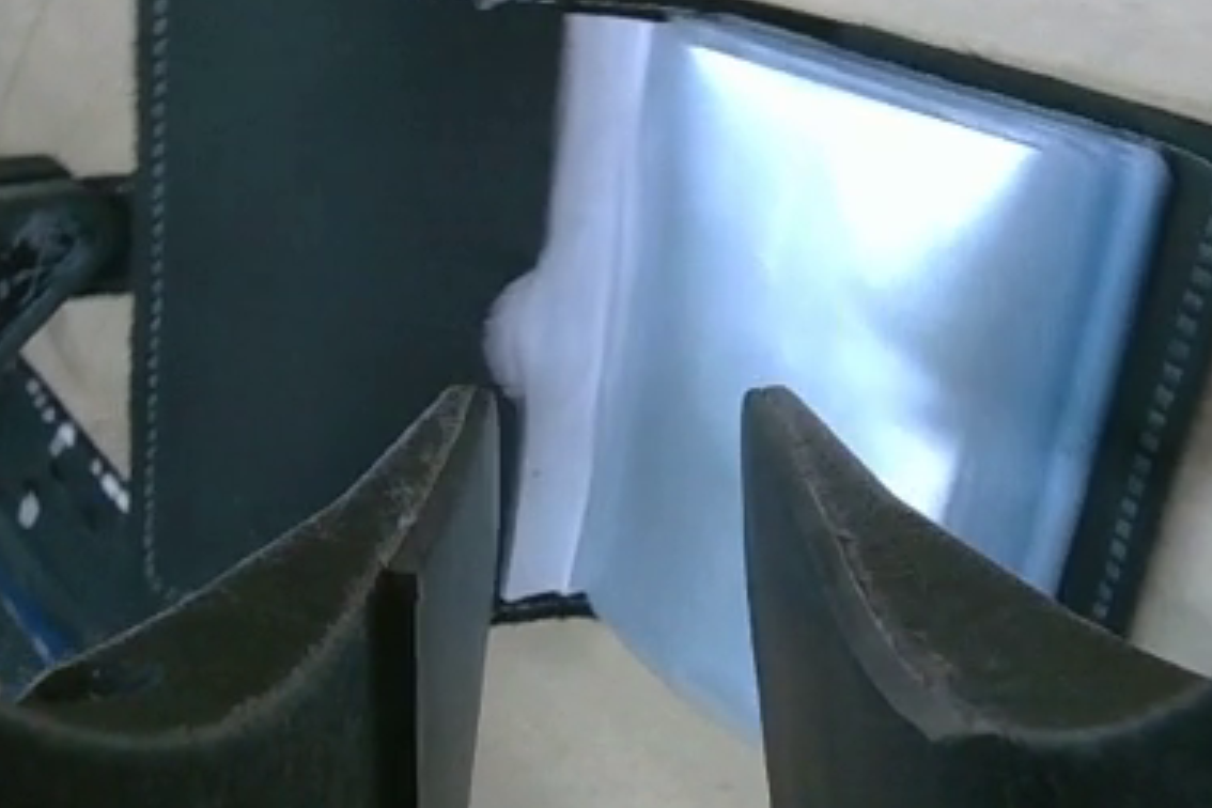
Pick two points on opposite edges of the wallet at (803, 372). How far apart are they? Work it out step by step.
Actual size ≈ 14.1 cm
Opposite edges: (133, 229), (1177, 453)
Apparent size = √((1177 - 133)² + (453 - 229)²) = 1068 px
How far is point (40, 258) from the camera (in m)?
0.22
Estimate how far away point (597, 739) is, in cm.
24.4
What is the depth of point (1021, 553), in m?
0.17
